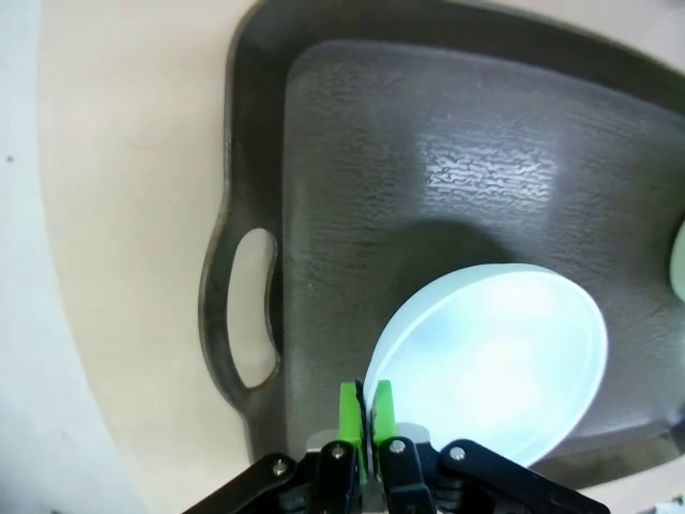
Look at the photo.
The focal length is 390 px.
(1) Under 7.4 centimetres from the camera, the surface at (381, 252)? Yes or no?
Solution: no
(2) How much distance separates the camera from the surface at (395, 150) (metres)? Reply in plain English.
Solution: The camera sees the surface at (395, 150) at a depth of 0.162 metres.
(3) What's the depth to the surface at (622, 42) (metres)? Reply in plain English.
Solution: The distance between the lens and the surface at (622, 42) is 0.142 metres.
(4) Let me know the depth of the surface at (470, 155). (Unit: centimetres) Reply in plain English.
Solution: The surface at (470, 155) appears at a camera distance of 16.4 centimetres.
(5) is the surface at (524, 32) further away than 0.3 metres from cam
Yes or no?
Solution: no
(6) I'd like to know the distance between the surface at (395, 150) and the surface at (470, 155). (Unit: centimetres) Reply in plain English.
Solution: The surface at (395, 150) and the surface at (470, 155) are 3.5 centimetres apart.
